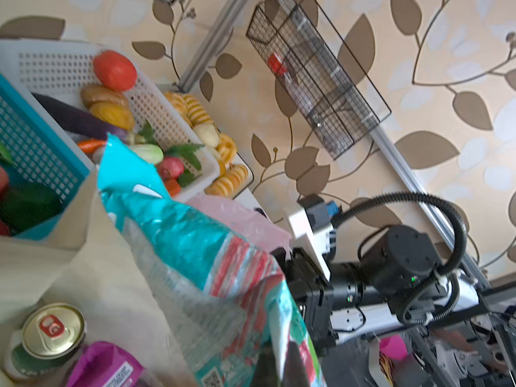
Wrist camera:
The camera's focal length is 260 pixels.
**Question:** To grasp the gold-topped can, what opening width is needed?
**Answer:** ~59 millimetres

**Question:** Which of the two, the gold-topped can or the eggplant at (75, 119), is further from the camera?
**Answer:** The eggplant

**Question:** What's the camera's distance to the orange toy fruit at (116, 74)?
**Answer:** ~543 millimetres

